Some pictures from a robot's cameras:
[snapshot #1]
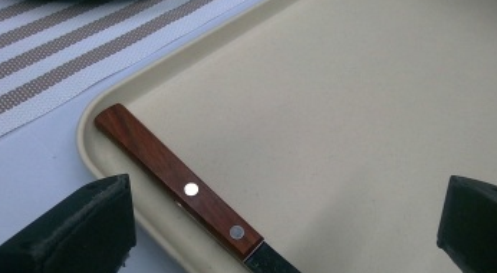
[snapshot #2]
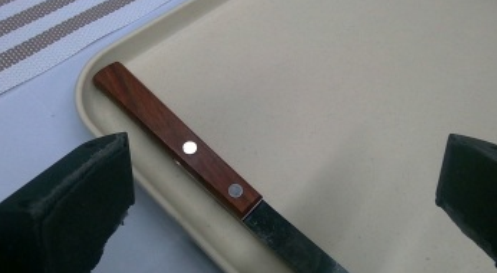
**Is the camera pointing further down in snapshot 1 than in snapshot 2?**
No.

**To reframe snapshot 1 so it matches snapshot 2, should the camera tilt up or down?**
Down.

